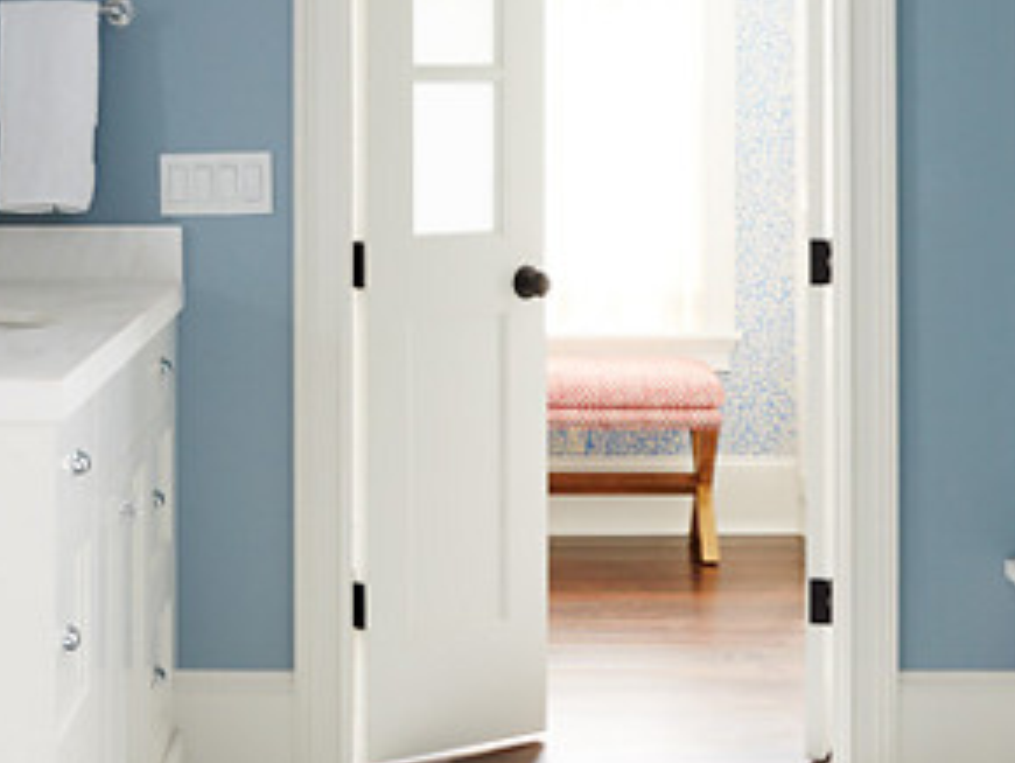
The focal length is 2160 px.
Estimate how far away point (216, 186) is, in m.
3.78
